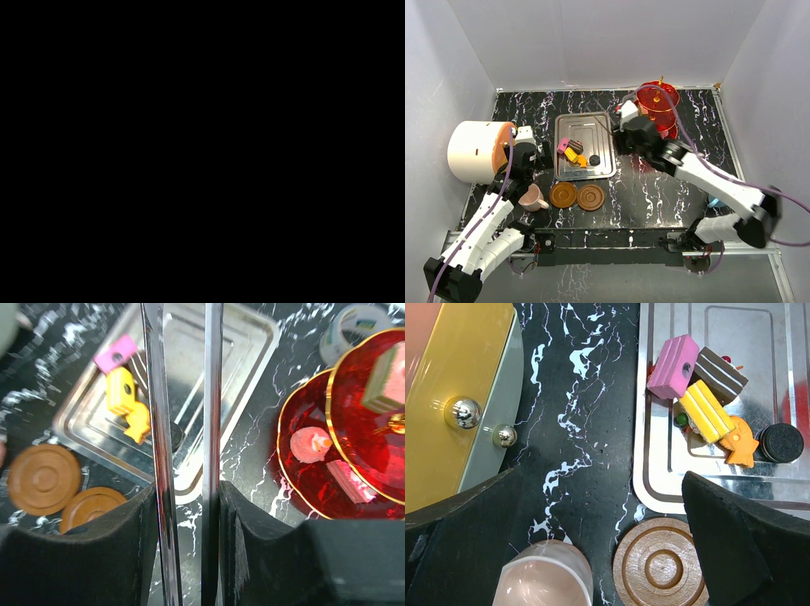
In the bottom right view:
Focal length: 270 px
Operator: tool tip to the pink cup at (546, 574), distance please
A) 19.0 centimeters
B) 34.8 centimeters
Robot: A
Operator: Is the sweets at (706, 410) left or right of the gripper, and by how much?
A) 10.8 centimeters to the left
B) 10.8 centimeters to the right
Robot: B
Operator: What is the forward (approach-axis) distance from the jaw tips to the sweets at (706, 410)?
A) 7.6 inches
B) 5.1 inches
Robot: B
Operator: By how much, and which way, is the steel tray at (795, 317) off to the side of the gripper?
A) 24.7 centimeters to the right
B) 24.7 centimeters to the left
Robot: A
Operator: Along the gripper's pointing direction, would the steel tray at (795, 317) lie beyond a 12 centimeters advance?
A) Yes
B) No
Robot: A
